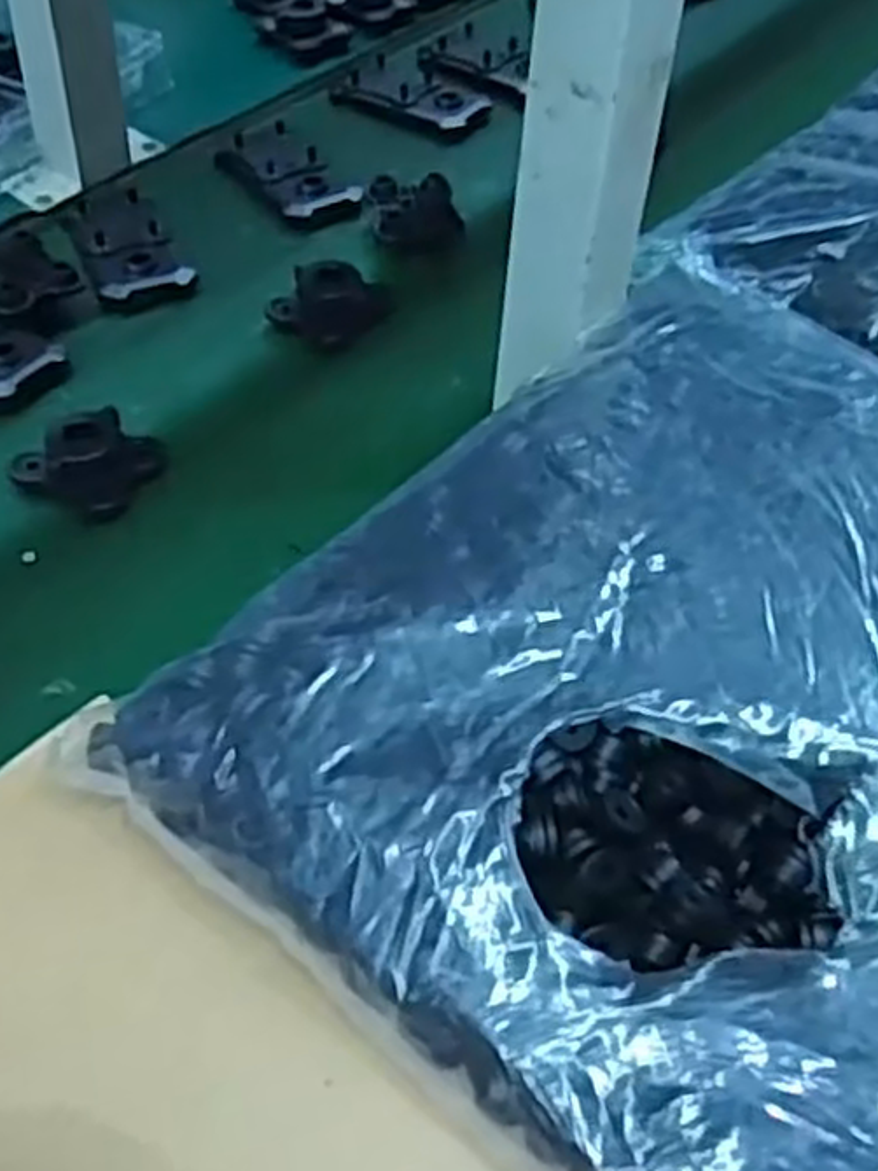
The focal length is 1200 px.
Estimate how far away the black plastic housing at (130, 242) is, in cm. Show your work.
Opposite edges: (102, 194), (157, 304)
Physical span ≈ 6.9 cm
Span in pixels = √((157 - 102)² + (304 - 194)²) = 123 px
Depth = focal length × physical span / span in pixels = 1200 × 6.9 / 123 = 67.3 cm
